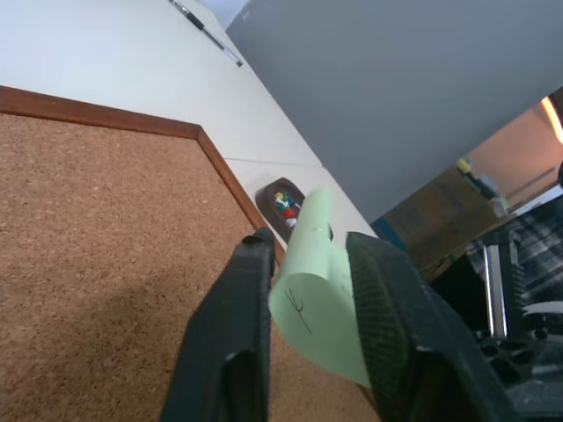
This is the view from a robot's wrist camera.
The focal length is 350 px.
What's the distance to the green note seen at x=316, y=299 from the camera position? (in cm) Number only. 10.2
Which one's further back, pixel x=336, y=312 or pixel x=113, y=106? pixel x=113, y=106
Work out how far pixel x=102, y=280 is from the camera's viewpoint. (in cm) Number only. 15.8
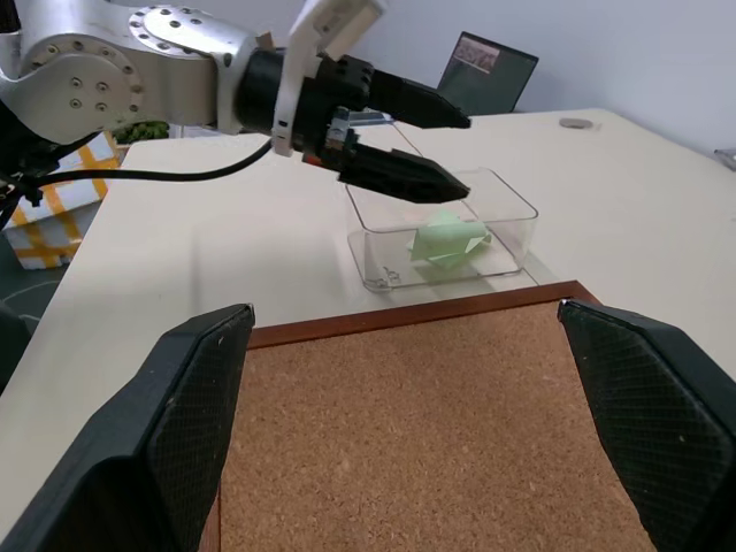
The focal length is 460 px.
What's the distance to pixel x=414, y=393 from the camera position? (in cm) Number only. 26.8
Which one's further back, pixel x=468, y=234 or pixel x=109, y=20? pixel x=468, y=234
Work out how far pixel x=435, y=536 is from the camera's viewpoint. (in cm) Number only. 20.1
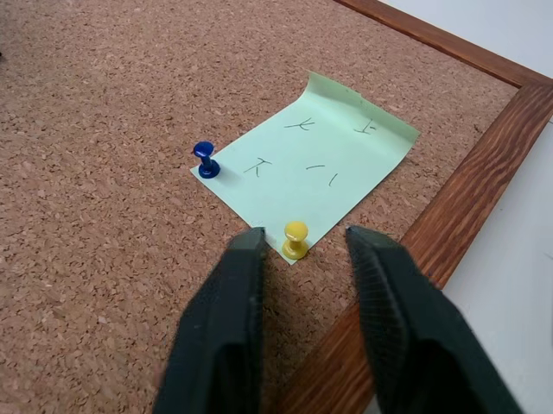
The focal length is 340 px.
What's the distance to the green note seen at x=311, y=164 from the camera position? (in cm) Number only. 13.1
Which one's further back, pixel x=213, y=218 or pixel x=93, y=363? pixel x=213, y=218
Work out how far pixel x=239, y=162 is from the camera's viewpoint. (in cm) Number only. 12.8
